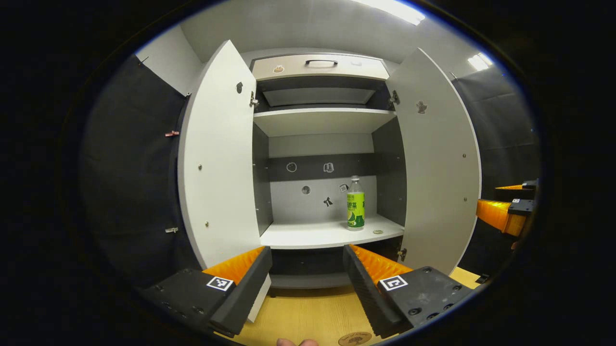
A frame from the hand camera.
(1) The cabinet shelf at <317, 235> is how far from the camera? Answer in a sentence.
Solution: The distance from the camera to the cabinet shelf at <317, 235> is 19.4 in.
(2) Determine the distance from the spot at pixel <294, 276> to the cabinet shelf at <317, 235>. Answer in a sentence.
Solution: The cabinet shelf at <317, 235> lies at a distance from the spot at pixel <294, 276> of about 8.8 in.
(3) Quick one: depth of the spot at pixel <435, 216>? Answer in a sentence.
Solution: From where the picture was taken, the spot at pixel <435, 216> is about 10.8 in away.
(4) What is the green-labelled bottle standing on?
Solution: It is standing on a white shelf inside the cabinet.
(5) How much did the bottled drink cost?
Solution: Can't tell from the photo.
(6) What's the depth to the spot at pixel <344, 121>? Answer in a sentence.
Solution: Measured from the camera, the spot at pixel <344, 121> is 21.2 in away.
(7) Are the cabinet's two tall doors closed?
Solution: No, both of the tall doors are open.
